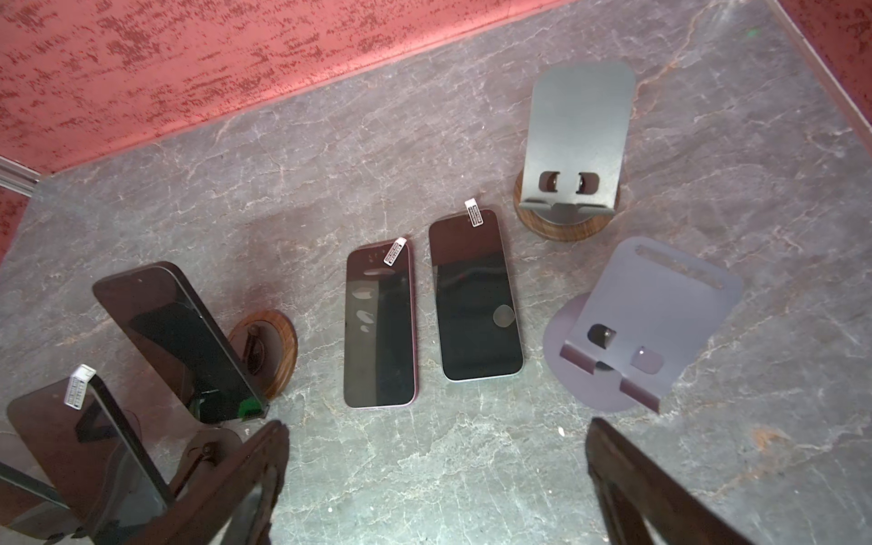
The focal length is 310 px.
**Question:** How far are the gripper fingertips from the purple stand at (661,312)? Use cm.
**Answer:** 15.3

**Question:** How far are the gripper fingertips from the blue-edged phone at (475,303)? Use cm.
**Answer:** 18.9

**Question:** How far are the gripper fingertips from the grey stand at (575,141)? Use cm.
**Answer:** 22.2

**Question:** How far are the gripper fingertips from the purple-edged phone at (380,325)? Use cm.
**Answer:** 20.7

